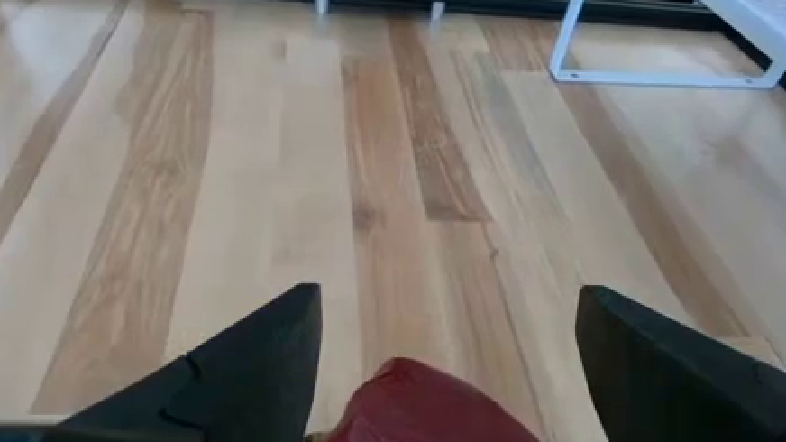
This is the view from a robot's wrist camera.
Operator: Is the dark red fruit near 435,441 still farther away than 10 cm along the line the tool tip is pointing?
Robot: no
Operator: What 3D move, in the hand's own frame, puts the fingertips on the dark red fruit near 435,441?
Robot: right by 0.2 cm, down by 7.9 cm and forward by 5.2 cm
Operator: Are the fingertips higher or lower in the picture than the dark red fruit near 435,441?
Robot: higher
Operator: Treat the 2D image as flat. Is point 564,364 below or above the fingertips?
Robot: below
